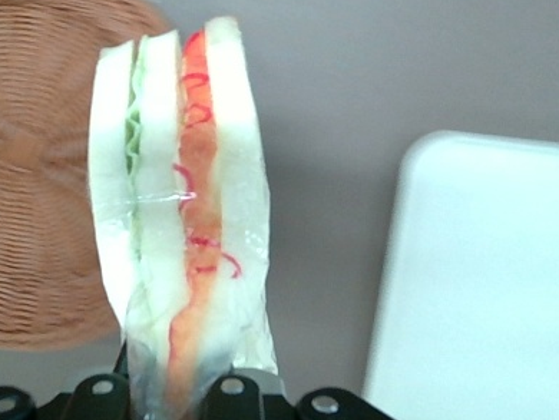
1. If I'm looking through this camera, how far away is the cream-beige tray at <538, 301>? Use a full sentence.
Along the camera's viewing axis, the cream-beige tray at <538, 301> is 47.5 cm out.
2. The sandwich at <181, 201> to the cream-beige tray at <538, 301>, how far? Use a full sentence.
The real-world distance between the sandwich at <181, 201> and the cream-beige tray at <538, 301> is approximately 41.5 cm.
3. 24 cm: is the point at <69, 410> farther than that from the camera?
No.
4. Compute the depth of the sandwich at <181, 201> in camera coordinates. Use a full sentence.
The sandwich at <181, 201> sits 13.9 cm from the camera.
5. Quick sanity check: the point at <462, 142> more than 20 cm out from the camera?
Yes.
